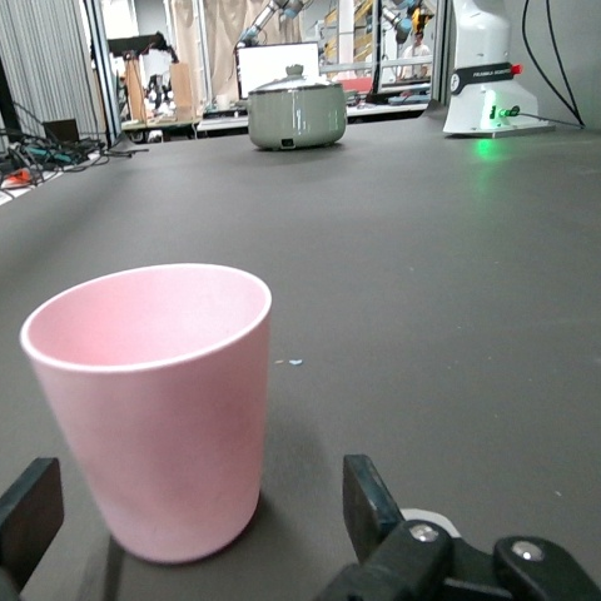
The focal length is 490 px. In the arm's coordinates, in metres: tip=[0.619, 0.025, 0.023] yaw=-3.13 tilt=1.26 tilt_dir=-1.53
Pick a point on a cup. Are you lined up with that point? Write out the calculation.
Cup: pixel (150, 413)
Where the gripper would land if it went straight down: (212, 527)
Gap right in the picture ≈ -0.006 m
Gap up in the picture ≈ -0.025 m (measured in the arm's xy plane; from this camera angle, the point appears above the landing spot)
Picture right, in the arm's axes = (cos(yaw), sin(yaw)) = (cos(-3.13), sin(-3.13)) = (-1.000, -0.012)
Picture up, in the arm's axes = (-sin(yaw), cos(yaw)) = (0.012, -1.000)
Move = gap right × picture right + gap up × picture up = -0.006 × (-1.000, -0.012) + (-0.025) × (0.012, -1.000) = (0.006, 0.025) m
New position = tip + move = (0.619, 0.025) + (0.006, 0.025) = (0.625, 0.050) m
Distance to move = √(0.006² + 0.025²) = 0.026 m
Lined up (within 0.02 m)? 0.026 ≥ 0.02, so no
